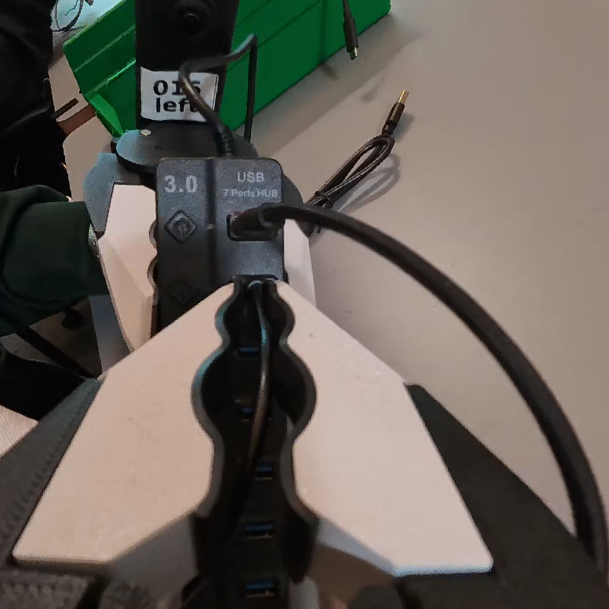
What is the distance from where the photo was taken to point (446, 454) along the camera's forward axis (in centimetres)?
8.1

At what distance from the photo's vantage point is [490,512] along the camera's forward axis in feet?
0.237

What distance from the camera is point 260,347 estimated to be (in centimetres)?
14.2

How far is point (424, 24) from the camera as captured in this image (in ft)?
1.512

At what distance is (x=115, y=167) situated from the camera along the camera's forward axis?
0.233 meters

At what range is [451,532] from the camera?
0.225ft

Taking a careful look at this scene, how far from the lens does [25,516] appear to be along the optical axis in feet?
0.209

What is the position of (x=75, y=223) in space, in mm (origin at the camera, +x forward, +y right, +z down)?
(335, -164, -56)

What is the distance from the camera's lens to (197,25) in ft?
0.745

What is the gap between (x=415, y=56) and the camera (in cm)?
43.5
